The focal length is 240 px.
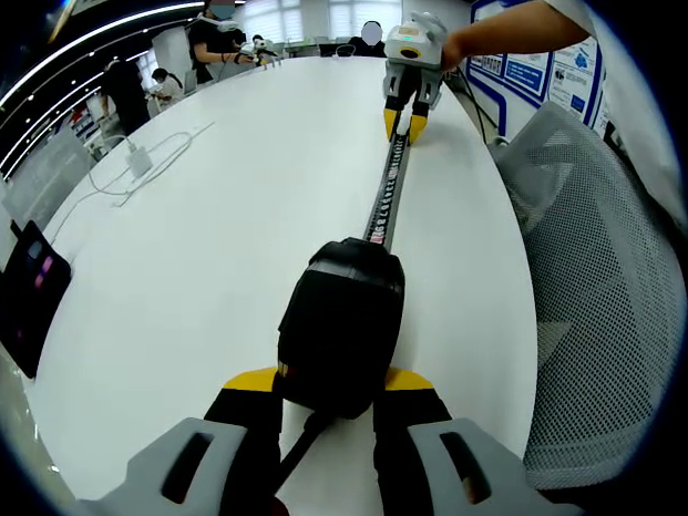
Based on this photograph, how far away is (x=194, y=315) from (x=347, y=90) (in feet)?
2.090

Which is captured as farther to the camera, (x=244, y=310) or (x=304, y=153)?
(x=304, y=153)

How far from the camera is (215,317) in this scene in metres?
0.161

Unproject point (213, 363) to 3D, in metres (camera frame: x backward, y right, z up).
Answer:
(-0.139, -0.094, -0.077)

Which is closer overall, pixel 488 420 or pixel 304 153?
pixel 488 420

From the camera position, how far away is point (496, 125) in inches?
83.80

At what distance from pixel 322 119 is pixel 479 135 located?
0.310 m

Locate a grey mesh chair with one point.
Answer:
(585, 324)

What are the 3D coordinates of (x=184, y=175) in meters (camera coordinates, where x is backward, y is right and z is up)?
(-0.287, -0.246, 0.130)

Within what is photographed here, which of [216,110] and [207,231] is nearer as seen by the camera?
[207,231]

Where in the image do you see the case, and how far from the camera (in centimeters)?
(341, 324), 7.4 centimeters

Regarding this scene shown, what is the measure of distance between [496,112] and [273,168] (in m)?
3.195

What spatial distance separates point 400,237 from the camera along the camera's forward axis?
208 mm

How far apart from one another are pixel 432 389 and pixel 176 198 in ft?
1.126

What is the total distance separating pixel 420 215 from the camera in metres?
0.226

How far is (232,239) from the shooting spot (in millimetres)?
208

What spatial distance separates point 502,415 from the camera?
0.370 ft

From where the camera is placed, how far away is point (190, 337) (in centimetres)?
15.0

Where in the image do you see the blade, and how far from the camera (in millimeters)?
(386, 195), 227 millimeters

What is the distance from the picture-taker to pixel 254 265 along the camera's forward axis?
0.627 feet
